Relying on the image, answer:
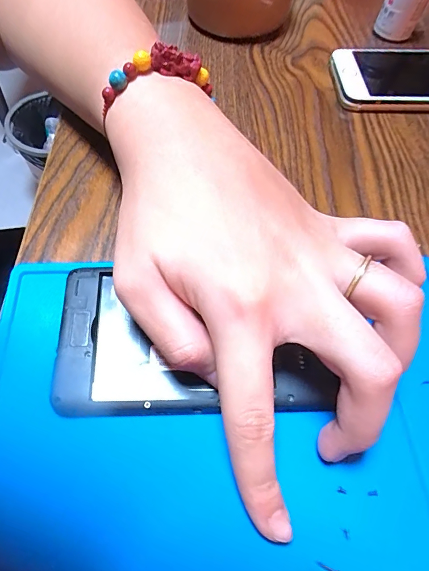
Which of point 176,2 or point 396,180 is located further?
point 176,2

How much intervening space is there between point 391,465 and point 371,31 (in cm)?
34.7

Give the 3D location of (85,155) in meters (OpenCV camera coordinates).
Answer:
(-0.086, -0.087, 0.242)

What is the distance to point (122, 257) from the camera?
15.4 cm

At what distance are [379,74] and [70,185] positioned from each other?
0.301 m

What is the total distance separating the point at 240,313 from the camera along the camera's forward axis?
0.137m

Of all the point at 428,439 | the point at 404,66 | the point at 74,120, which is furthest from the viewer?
the point at 404,66

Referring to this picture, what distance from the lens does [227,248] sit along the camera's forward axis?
0.468 feet

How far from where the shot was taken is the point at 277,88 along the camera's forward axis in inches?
11.46

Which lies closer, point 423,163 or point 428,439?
point 428,439

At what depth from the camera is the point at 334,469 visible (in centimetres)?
16.4

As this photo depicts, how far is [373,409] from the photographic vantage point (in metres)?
0.137

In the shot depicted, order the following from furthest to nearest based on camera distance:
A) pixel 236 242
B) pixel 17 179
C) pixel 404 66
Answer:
pixel 17 179
pixel 404 66
pixel 236 242

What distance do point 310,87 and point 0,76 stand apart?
1120mm

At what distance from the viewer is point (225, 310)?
5.40 inches

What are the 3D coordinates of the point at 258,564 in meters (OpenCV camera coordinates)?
(0.016, 0.105, 0.145)

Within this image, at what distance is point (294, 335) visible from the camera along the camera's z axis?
0.480 ft

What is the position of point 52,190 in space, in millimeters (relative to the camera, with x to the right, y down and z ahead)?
(-101, -59, 225)

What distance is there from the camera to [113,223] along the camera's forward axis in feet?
0.708

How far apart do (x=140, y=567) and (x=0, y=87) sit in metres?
1.306

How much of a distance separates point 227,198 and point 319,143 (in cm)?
14.3

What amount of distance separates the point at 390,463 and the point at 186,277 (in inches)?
4.60

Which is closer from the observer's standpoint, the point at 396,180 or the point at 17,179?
the point at 396,180
